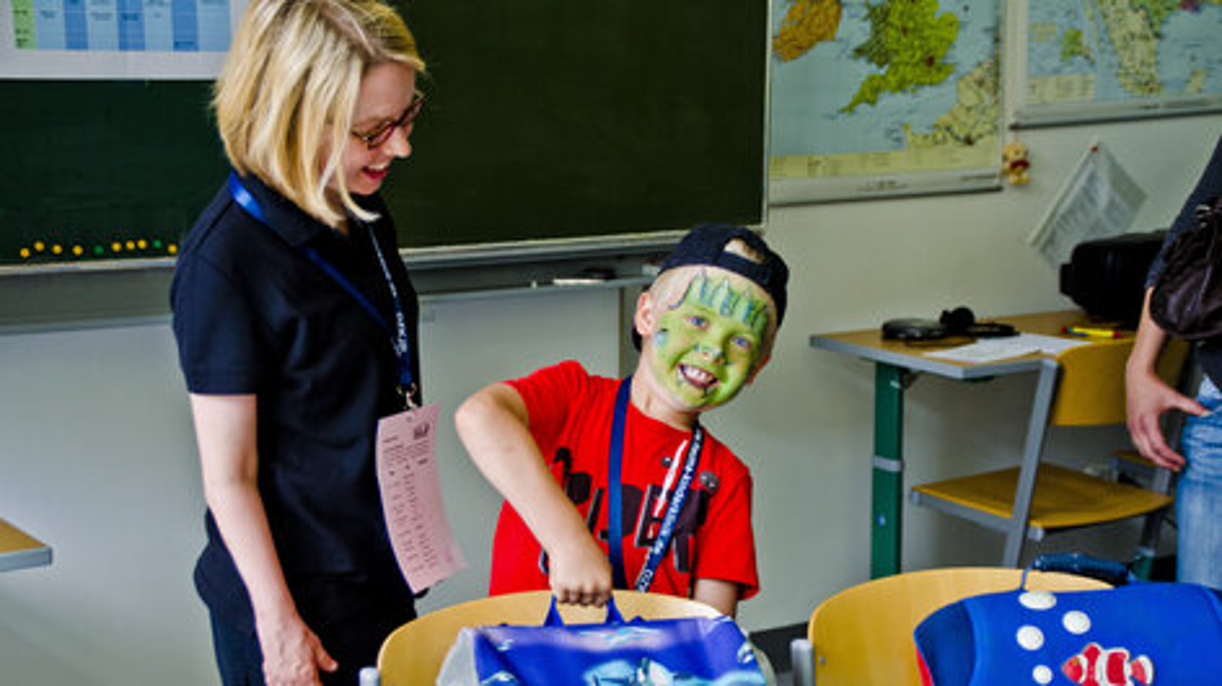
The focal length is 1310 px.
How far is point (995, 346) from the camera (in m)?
3.170
